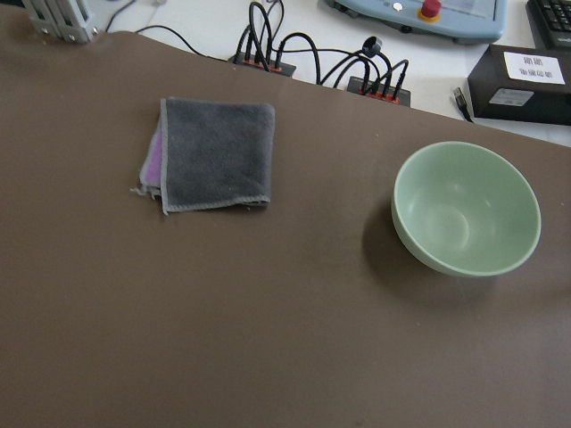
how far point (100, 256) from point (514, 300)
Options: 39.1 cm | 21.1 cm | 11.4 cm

39.1 cm

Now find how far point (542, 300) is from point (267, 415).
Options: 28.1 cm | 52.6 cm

28.1 cm

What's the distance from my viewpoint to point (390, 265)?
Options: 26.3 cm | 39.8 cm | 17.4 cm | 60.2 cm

39.8 cm

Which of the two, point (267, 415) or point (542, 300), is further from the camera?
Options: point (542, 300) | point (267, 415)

point (542, 300)

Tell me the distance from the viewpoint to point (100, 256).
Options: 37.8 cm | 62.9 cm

37.8 cm

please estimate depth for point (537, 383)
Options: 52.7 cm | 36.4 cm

36.4 cm

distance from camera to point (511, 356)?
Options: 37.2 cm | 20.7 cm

37.2 cm

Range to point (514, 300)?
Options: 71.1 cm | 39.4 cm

39.4 cm

